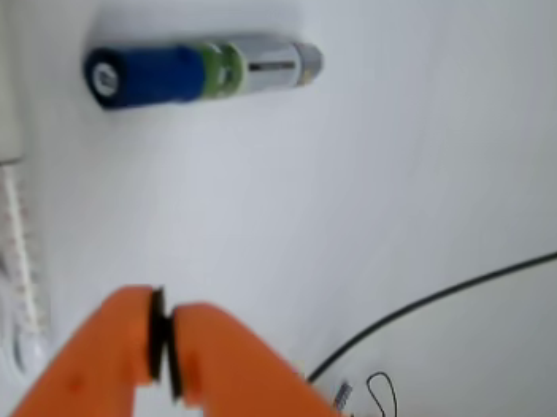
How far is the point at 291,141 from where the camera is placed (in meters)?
0.297

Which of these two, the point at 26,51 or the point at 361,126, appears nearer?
the point at 26,51

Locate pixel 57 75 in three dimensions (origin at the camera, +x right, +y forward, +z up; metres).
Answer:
(-0.059, 0.138, 0.036)

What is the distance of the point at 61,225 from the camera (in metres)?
0.159

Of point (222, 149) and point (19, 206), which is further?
point (222, 149)

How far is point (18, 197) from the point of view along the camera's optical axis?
0.434 ft

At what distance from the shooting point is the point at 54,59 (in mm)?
135

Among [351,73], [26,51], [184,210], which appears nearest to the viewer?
[26,51]

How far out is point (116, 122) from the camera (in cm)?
16.4

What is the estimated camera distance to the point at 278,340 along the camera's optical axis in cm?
40.8

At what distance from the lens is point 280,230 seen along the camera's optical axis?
33.0 cm

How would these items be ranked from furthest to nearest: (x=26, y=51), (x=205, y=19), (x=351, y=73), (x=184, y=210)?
(x=351, y=73) > (x=184, y=210) > (x=205, y=19) > (x=26, y=51)

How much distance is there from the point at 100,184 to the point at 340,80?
0.196 m

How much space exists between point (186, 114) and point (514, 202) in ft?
1.984

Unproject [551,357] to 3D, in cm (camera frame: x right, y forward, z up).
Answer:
(39.1, 85.2, -21.3)

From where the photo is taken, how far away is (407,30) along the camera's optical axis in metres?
0.412

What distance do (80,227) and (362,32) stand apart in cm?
23.1

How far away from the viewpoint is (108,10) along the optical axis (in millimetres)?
145

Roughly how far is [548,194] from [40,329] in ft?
2.198

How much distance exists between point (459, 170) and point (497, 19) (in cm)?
18.3

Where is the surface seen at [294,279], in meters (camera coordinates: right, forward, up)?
(0.011, 0.387, -0.050)

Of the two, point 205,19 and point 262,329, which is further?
point 262,329

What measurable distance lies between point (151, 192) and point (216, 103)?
0.151 ft
